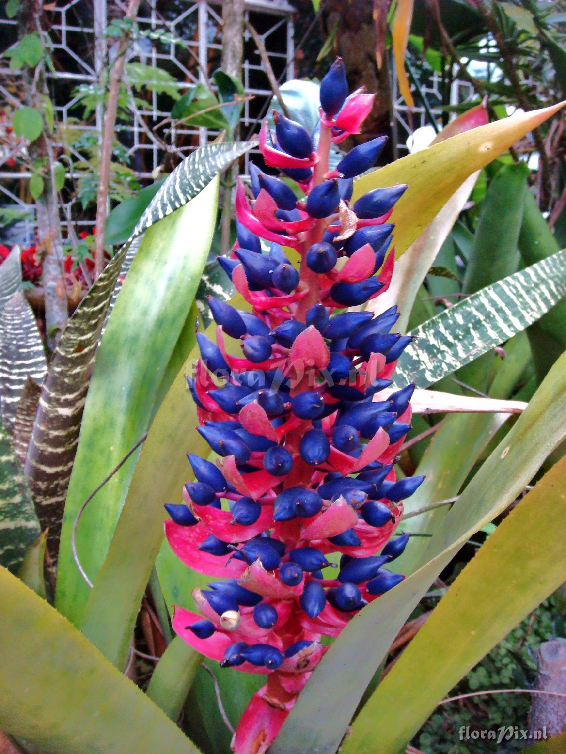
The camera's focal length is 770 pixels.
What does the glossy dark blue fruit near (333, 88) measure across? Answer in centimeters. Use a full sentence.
To fit around the glossy dark blue fruit near (333, 88), the fingers should spread 1.0 cm.

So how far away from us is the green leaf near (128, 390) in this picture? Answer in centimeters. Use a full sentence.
The green leaf near (128, 390) appears at a camera distance of 42.3 cm.

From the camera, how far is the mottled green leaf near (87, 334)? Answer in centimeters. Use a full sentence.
The mottled green leaf near (87, 334) appears at a camera distance of 40.7 cm.

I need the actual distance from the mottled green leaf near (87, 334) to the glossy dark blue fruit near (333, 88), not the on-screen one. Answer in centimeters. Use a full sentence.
As the crow flies, the mottled green leaf near (87, 334) to the glossy dark blue fruit near (333, 88) is 19.0 cm.

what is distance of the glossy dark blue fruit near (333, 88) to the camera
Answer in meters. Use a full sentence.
The depth of the glossy dark blue fruit near (333, 88) is 0.289 m.

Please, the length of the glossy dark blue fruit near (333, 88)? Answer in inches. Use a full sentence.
The estimate for the length of the glossy dark blue fruit near (333, 88) is 0.9 in.

